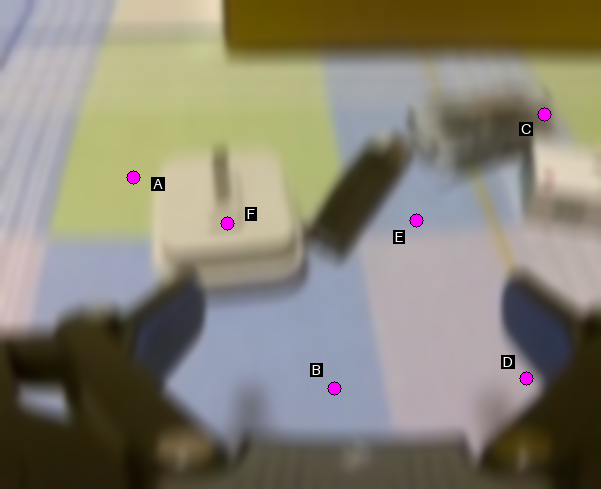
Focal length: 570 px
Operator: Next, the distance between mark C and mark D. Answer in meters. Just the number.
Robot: 0.151
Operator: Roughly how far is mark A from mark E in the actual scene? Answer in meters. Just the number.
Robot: 0.146
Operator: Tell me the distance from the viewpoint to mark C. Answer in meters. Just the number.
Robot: 0.291
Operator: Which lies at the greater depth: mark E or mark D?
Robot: mark E
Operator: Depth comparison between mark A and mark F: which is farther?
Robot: mark A
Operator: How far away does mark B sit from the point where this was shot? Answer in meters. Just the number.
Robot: 0.225
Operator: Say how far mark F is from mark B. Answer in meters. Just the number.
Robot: 0.079
